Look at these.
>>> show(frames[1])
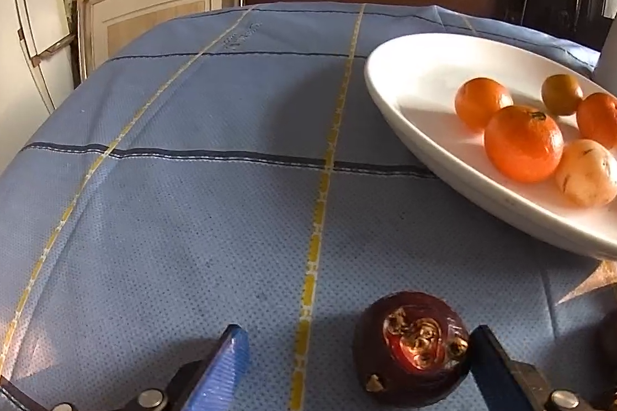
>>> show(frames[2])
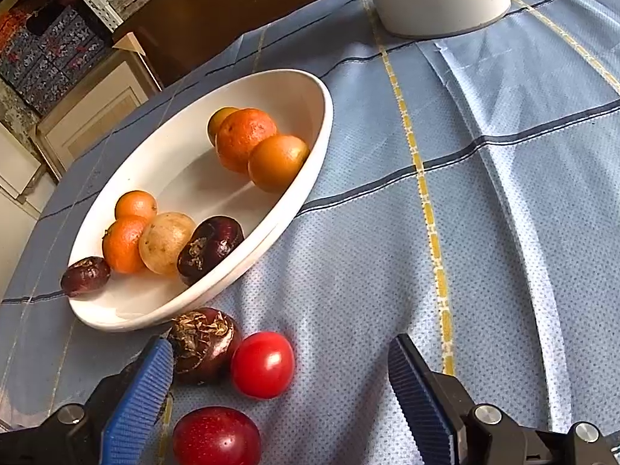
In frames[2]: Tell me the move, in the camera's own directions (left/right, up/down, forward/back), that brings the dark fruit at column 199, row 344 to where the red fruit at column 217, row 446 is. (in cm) 1.6 cm to the right, 3.1 cm down and 4.7 cm back
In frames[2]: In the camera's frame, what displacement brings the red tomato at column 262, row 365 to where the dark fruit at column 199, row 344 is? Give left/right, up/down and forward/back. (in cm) 3.3 cm to the left, 0.2 cm up and 2.3 cm forward
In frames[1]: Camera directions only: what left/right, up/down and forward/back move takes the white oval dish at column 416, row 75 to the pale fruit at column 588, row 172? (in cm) 8.0 cm to the right, 8.8 cm down and 8.1 cm back
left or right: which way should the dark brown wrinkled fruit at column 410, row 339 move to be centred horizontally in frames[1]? Left
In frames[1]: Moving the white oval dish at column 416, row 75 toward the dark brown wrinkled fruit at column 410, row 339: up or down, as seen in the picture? Down
